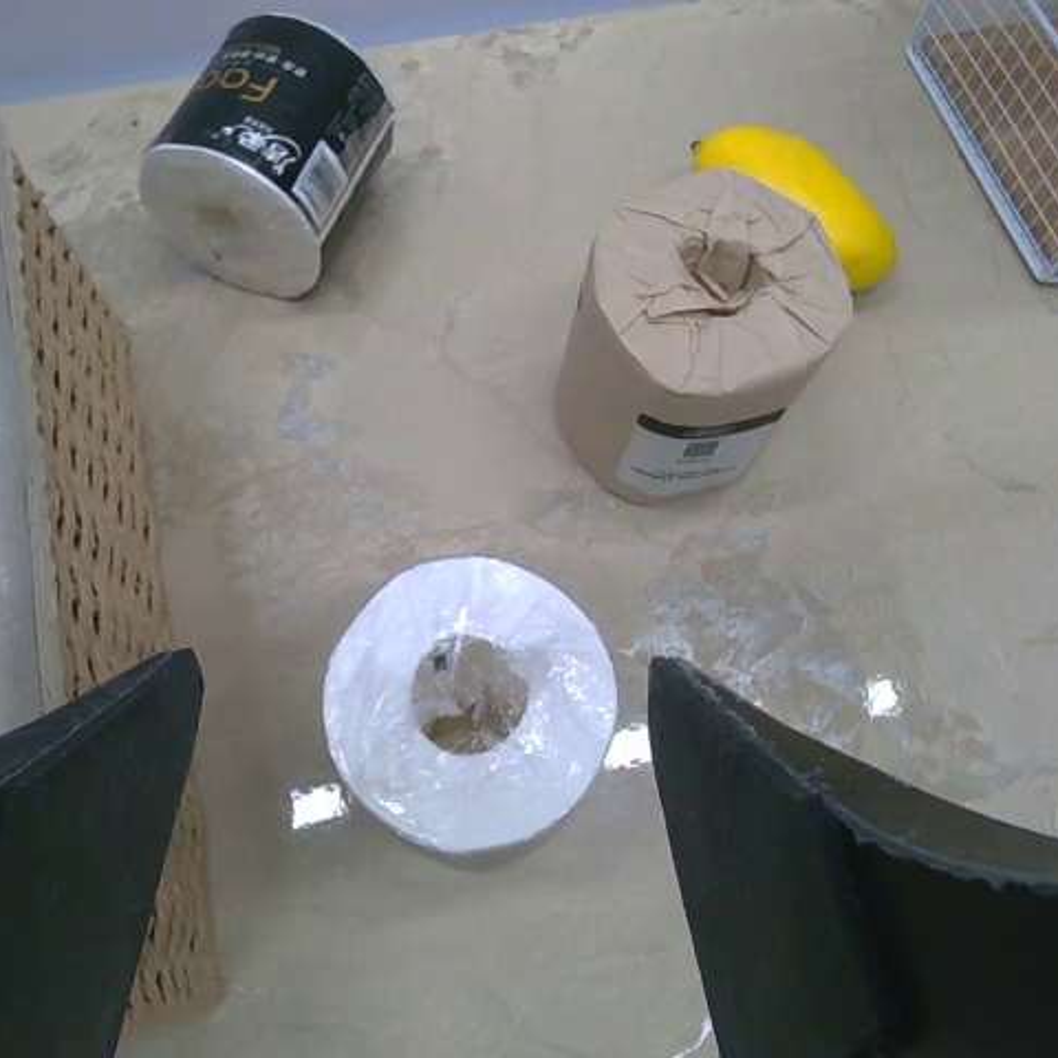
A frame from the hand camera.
Suppose the tan roll gets flicked horizontally so it crosses the whole picture before leaving. Does it go left or right? Left.
Suppose the yellow fruit near x=794, y=166 gets bumped leftward in the photo. Does that move it toward the centre? Yes.
To set a sponge in the same half of the image as the tan roll, should the robot put it in the left or right half? Right.
